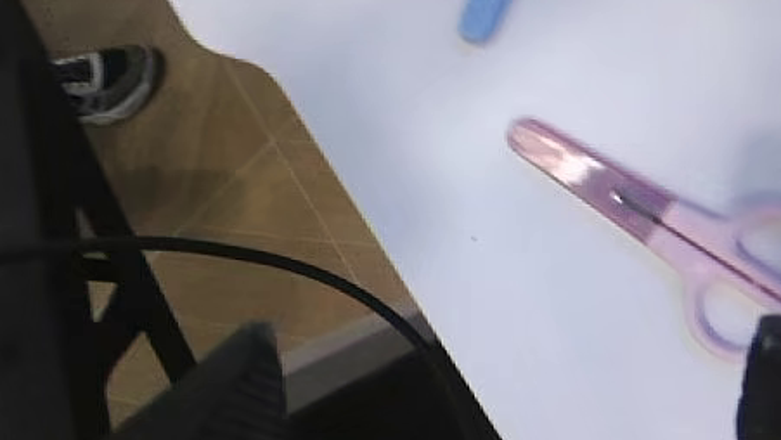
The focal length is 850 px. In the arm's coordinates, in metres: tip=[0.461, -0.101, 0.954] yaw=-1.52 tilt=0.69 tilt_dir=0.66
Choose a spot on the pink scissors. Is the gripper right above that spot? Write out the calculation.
Pink scissors: pixel (686, 236)
Spot straight below the gripper: (721, 299)
Offset right in the image ≈ -0.010 m
Offset up in the image ≈ 0.021 m
Image right, in the arm's axes = (cos(yaw), sin(yaw)) = (cos(-1.52), sin(-1.52)) = (0.051, -0.999)
Image up, in the arm's axes = (-sin(yaw), cos(yaw)) = (0.999, 0.051)
Move = offset right × image right + offset up × image up = -0.010 × (0.051, -0.999) + 0.021 × (0.999, 0.051) = (0.020, 0.011) m
Target = tip + move = (0.461, -0.101) + (0.020, 0.011) = (0.481, -0.090) m
Length of the move = √(0.020² + 0.011²) = 0.023 m
Lined up (within 0.02 m)? 0.023 ≥ 0.02, so no
